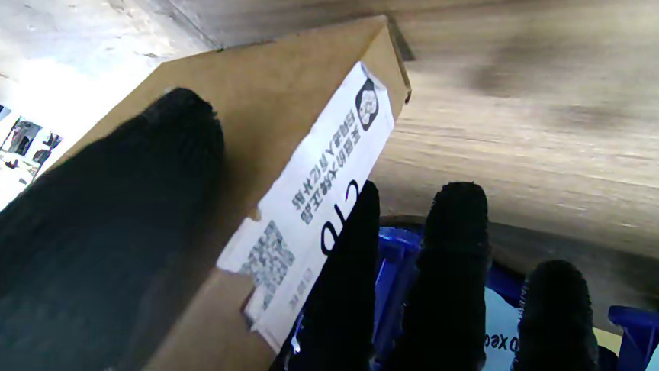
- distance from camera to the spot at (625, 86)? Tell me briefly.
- Around 11.4 cm.
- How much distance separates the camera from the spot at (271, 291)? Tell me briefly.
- It's 8.2 cm away.
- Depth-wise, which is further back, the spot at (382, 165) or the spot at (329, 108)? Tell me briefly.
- That would be the spot at (382, 165).
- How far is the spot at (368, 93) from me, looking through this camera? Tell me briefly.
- 10.9 cm from the camera.
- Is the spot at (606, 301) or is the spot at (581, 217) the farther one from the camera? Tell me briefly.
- The spot at (606, 301) is more distant.
